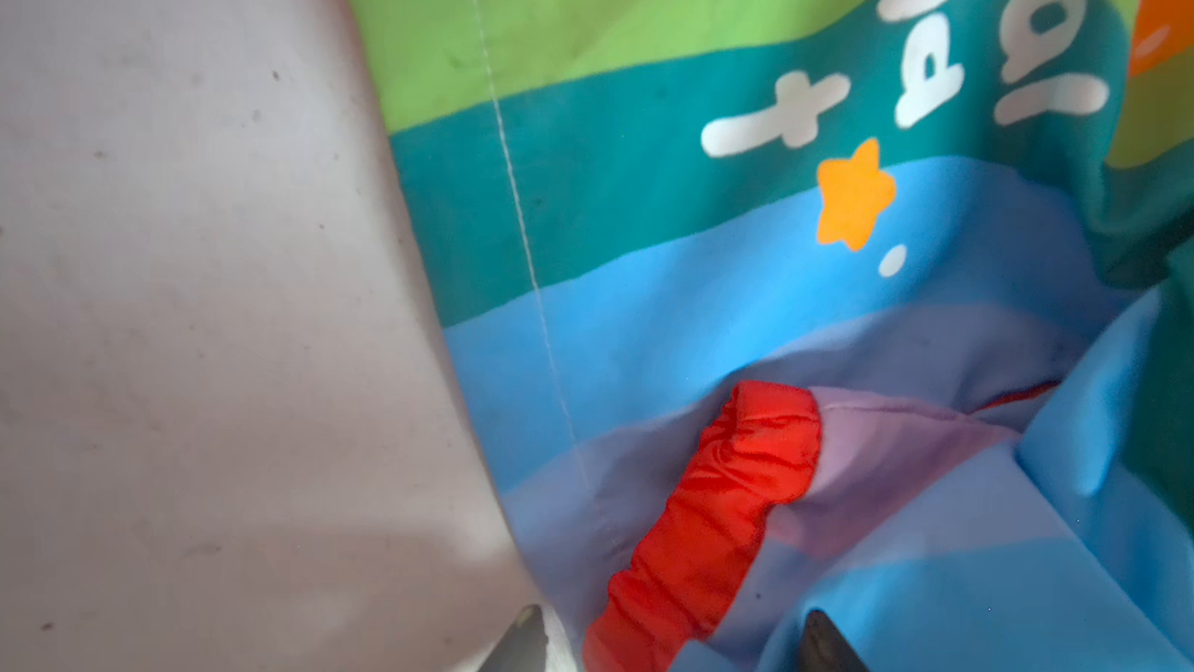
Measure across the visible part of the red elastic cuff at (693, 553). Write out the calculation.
Real size ≈ 2.2 cm
Edges: (652, 527), (741, 584)
Apparent size = √((741 - 652)² + (584 - 527)²) = 106 px
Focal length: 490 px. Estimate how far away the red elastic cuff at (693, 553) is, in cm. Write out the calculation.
Distance = focal length · real size / apparent size = 490 · 2.2 / 106 = 10.2 cm
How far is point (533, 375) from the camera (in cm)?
10.3
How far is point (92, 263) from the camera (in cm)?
7.6
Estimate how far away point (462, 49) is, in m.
0.087
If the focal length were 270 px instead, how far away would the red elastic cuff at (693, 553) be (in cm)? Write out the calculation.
Distance = focal length · real size / apparent size = 270 · 2.2 / 106 = 5.6 cm
